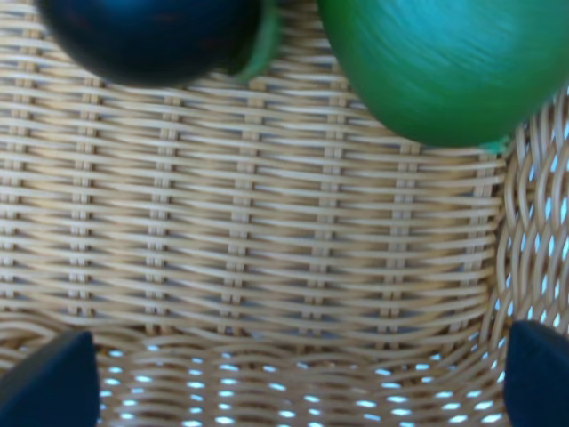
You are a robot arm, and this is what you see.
**Question:** what's the real distance point x=223, y=350 to the orange-tan basket at x=268, y=258
**Answer:** 3.6 centimeters

**Question:** What's the depth of the orange-tan basket at x=268, y=258 in this frame?
**Answer:** 18.6 centimeters

**Question:** Where along the depth axis is point x=533, y=405, counting from the camera?
**Answer:** 10.7 centimeters

**Question:** Tell me the distance from the viewpoint to point x=86, y=242.
**Answer:** 18.5 centimeters

**Question:** Where along the depth axis is point x=287, y=75, counting from the camera?
**Answer:** 18.2 centimeters

**Question:** Roughly how far is point x=533, y=405 from point x=13, y=173 in the actual scene?
**Answer:** 16.8 centimeters

